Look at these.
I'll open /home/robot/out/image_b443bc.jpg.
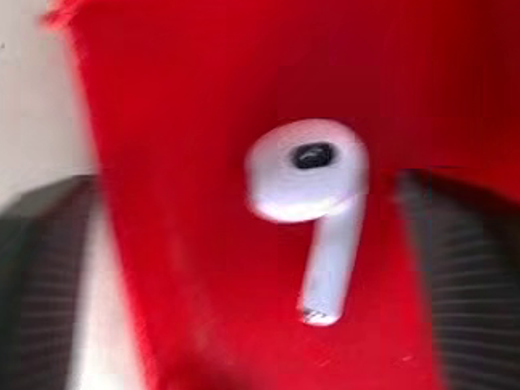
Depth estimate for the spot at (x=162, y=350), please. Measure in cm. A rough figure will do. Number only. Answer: 11
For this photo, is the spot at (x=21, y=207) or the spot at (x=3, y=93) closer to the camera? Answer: spot at (x=21, y=207)
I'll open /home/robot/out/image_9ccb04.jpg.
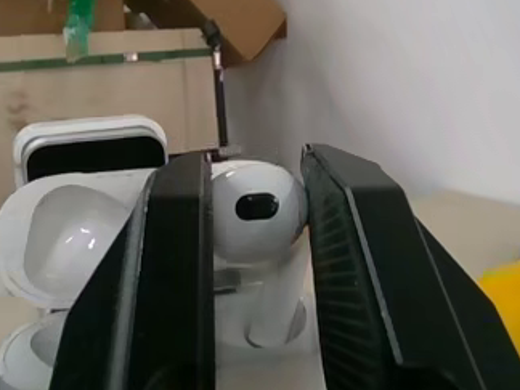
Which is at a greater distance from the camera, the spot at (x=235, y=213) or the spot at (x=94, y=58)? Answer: spot at (x=94, y=58)
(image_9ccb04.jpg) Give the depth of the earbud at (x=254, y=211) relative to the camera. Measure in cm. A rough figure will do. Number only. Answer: 9
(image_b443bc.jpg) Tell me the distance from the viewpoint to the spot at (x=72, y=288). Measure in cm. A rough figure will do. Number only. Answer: 8
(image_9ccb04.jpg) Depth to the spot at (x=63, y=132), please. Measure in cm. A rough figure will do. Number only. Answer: 18
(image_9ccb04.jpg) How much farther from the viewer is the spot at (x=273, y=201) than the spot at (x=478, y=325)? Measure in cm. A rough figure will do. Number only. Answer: 3
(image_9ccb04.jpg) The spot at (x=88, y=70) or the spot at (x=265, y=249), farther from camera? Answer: spot at (x=88, y=70)
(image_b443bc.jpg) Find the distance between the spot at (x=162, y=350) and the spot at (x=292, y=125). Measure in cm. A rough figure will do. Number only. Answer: 4
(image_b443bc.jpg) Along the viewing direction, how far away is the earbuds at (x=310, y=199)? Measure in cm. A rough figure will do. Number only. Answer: 10
